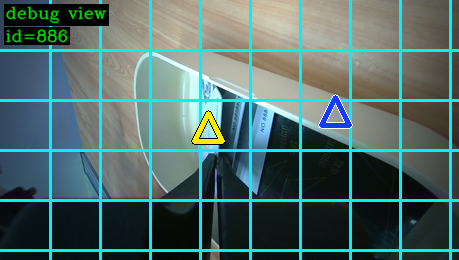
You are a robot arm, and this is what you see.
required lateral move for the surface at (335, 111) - right
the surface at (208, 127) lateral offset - 0.3 inches to the left
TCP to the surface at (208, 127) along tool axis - 0.9 inches
